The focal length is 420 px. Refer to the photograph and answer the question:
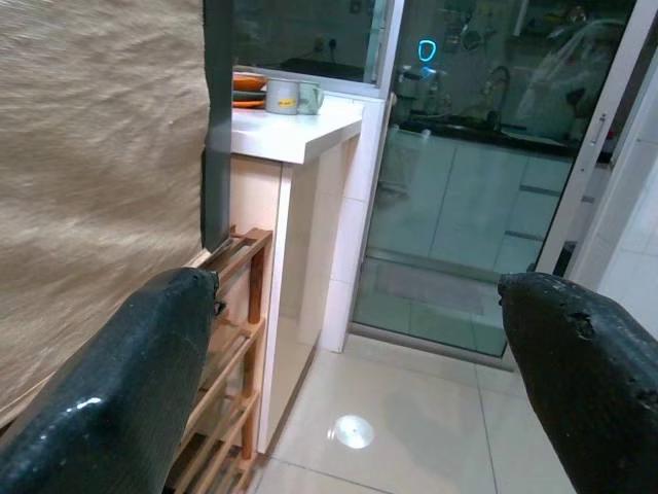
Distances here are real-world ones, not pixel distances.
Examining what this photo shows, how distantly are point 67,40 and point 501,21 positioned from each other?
105.6cm

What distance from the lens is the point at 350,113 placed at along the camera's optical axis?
1.030 m

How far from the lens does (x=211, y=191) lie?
0.480 m

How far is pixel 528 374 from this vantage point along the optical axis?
0.087 metres

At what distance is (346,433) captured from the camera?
3.331ft

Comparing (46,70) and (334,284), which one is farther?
(334,284)

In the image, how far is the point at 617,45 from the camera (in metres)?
0.990

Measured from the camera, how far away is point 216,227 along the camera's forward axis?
1.673 ft

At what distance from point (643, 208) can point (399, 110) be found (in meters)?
0.639

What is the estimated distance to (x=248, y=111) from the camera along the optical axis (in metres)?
0.897

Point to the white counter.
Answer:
[293, 128]

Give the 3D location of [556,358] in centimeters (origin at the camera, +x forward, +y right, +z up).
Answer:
(7.7, 4.3, -2.2)

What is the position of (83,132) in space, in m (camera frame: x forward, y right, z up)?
(0.288, -0.171, 0.077)

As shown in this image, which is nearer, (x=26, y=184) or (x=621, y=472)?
(x=621, y=472)

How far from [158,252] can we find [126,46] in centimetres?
17.9

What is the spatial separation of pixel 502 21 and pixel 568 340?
46.23 inches

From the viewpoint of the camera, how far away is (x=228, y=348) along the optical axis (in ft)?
2.240

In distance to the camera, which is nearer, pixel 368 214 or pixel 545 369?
pixel 545 369
